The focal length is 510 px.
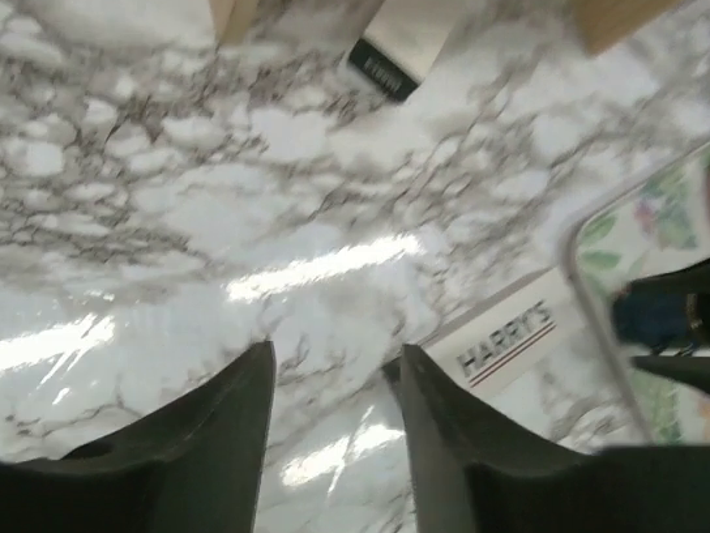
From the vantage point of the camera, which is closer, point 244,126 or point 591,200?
point 244,126

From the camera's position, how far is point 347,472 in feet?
1.115

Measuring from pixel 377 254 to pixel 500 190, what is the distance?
0.460ft

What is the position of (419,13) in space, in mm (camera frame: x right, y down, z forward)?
(50, -194, 400)

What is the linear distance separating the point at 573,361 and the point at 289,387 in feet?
0.865

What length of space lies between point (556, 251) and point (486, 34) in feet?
0.688

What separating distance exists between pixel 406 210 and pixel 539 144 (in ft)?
0.558

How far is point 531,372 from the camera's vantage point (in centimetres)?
42.5

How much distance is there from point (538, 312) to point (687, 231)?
0.272m

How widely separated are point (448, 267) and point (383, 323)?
7.6cm

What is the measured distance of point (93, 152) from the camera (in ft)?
1.021

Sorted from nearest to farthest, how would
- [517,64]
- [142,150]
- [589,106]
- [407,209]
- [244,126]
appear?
[142,150], [244,126], [407,209], [517,64], [589,106]

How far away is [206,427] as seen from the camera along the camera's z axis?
0.279 feet

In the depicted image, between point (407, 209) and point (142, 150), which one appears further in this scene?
point (407, 209)

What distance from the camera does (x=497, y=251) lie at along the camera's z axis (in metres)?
0.434

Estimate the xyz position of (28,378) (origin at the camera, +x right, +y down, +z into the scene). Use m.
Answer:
(-0.178, 0.061, 0.274)

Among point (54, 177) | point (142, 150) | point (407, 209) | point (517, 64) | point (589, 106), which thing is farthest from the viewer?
point (589, 106)

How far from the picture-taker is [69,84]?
1.025ft

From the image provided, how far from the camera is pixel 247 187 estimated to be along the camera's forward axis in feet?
1.144

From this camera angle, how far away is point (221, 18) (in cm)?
34.7

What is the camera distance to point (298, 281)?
352 millimetres

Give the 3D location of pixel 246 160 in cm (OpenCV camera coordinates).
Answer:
(-7.4, -7.2, 35.2)

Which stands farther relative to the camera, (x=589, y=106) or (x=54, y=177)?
(x=589, y=106)
